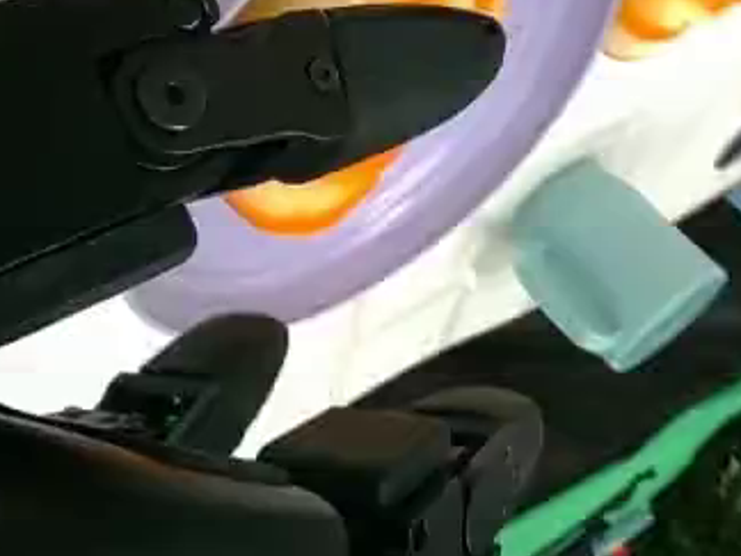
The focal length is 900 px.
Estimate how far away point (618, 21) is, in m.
0.347
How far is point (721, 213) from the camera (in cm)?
109.2
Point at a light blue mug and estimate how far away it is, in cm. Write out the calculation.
Pixel: (623, 282)
Endpoints: (554, 320), (655, 211)
Size in the image = √((655 − 554)² + (320 − 211)²) = 149 px
Actual size ≈ 8.0 cm
Distance = focal length × actual size / size in the image = 900 × 8.0 / 149 = 48.3 cm
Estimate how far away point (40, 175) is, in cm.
7.4
